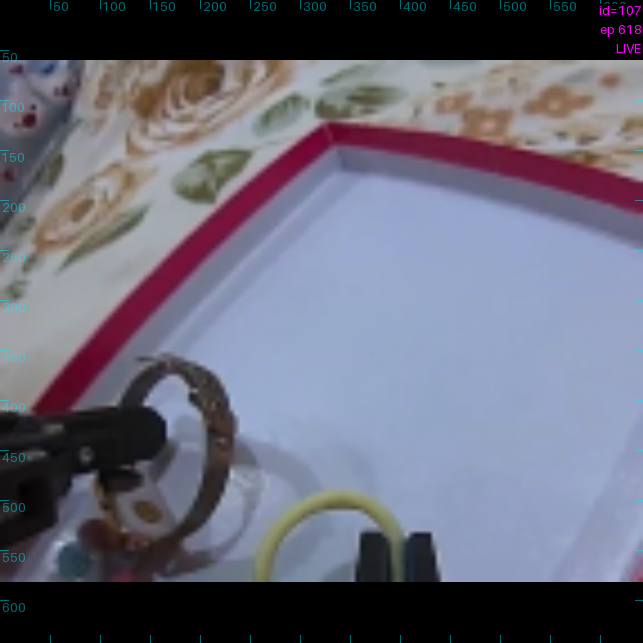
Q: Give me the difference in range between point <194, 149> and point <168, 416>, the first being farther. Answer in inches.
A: The gap is 8.3 inches.
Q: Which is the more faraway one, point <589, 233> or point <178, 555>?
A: It's point <589, 233>.
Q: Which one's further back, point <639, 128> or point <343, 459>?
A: Point <639, 128> is the farther one.
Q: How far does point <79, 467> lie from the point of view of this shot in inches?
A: About 5.7 inches.
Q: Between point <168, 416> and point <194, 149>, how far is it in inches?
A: Around 11.1 inches, point to point.
